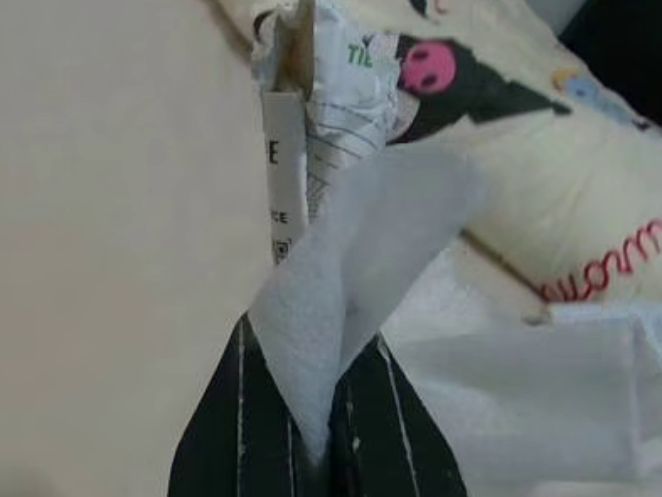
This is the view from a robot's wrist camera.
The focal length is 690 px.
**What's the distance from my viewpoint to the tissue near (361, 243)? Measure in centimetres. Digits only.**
8.2

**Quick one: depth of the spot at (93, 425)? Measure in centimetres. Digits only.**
30.3

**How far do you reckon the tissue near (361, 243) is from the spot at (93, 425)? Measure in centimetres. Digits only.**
26.0

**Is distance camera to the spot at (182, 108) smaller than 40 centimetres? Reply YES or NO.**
NO

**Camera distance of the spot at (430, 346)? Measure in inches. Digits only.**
4.5

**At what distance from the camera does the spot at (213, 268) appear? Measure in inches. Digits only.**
16.5

